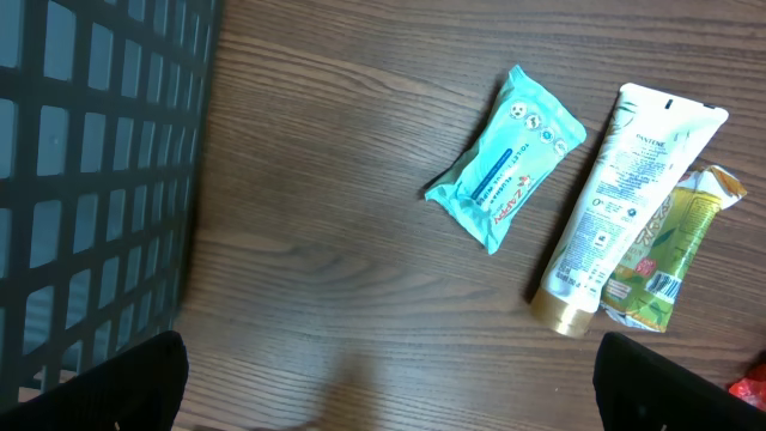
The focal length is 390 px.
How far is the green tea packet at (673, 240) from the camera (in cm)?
29.8
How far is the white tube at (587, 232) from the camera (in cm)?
31.5
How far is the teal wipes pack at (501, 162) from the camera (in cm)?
30.9
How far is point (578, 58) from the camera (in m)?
0.325
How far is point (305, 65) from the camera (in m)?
0.325
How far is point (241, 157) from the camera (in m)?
0.337
